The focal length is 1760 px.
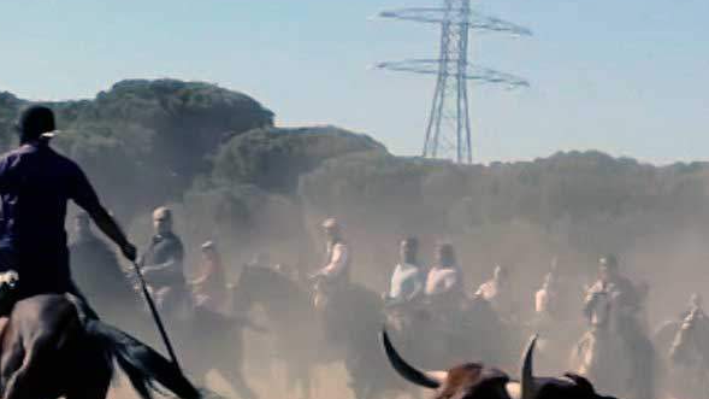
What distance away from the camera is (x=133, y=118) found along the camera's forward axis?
240ft

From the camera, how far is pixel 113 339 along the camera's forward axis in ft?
34.4

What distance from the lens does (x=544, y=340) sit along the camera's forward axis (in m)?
28.8

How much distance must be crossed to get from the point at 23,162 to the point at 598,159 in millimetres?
53348

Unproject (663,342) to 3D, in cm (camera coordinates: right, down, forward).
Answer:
(472, 219, 2699)

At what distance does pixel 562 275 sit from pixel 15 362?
38.1 m

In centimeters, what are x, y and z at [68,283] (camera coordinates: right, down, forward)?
(-178, 52, 1091)

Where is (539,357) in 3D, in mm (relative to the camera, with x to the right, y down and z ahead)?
(2898, 2466, 27589)

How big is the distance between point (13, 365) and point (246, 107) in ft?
221

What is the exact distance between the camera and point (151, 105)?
7369 centimetres

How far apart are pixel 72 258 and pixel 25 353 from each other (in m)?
8.88

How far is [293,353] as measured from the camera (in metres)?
22.9

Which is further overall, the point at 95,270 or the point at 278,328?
the point at 278,328

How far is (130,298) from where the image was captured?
64.5 ft

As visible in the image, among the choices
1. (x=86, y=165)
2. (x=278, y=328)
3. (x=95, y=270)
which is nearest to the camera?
(x=95, y=270)

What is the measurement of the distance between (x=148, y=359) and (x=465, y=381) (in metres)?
3.03

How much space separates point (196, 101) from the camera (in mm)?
75568

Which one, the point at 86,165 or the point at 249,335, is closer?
the point at 249,335

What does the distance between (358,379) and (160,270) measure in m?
2.88

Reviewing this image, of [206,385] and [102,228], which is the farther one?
[206,385]

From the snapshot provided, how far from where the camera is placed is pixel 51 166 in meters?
10.7

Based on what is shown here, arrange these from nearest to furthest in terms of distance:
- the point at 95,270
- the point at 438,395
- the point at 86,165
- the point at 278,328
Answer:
1. the point at 438,395
2. the point at 95,270
3. the point at 278,328
4. the point at 86,165

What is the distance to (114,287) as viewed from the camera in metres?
19.6
